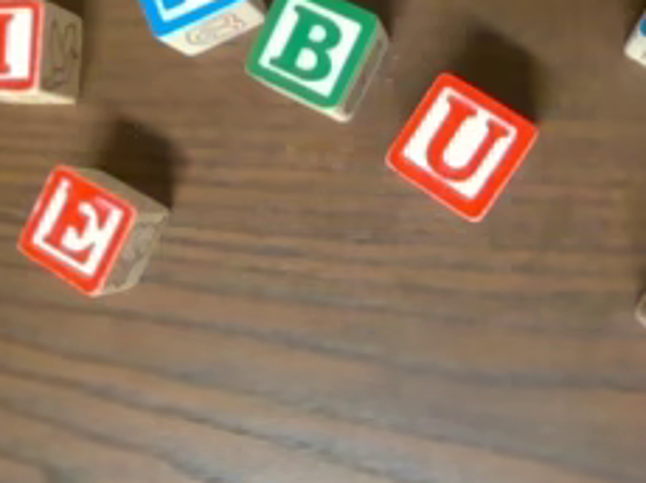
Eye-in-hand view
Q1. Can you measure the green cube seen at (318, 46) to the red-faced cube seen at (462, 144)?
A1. approx. 0.048 meters

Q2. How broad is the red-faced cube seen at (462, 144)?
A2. approx. 0.031 meters

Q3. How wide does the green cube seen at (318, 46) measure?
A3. approx. 0.035 meters

